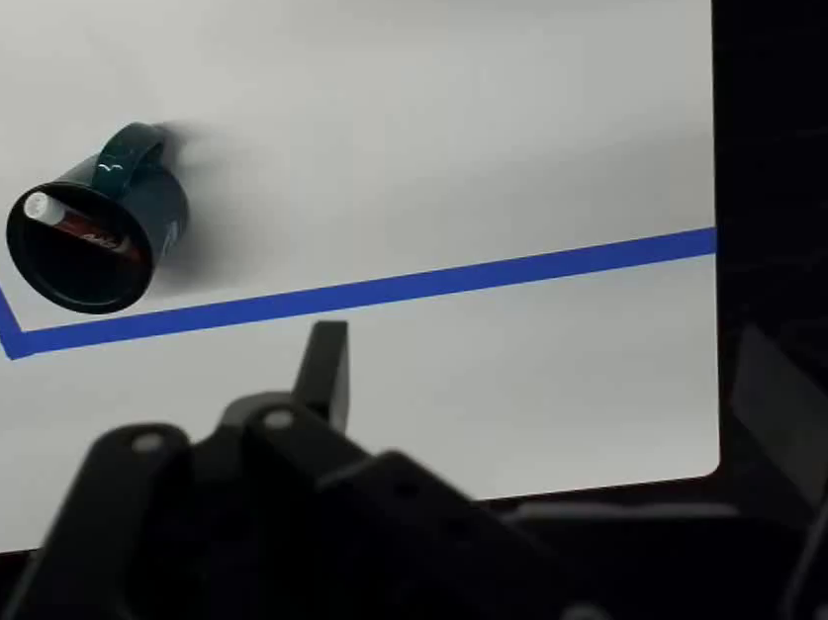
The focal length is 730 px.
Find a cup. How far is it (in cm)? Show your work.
Position in the image: (117, 188)
Edge pixels: (28, 281), (178, 182)
Size in pixels = √((178 − 28)² + (281 − 182)²) = 180 px
Physical size ≈ 12.9 cm
Depth = focal length × physical size / size in pixels = 730 × 12.9 / 180 = 52.3 cm
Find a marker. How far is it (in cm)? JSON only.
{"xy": [46, 211], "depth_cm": 48.7}
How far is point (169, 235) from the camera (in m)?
0.539
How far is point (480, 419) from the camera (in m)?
0.677
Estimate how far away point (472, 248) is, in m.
0.595
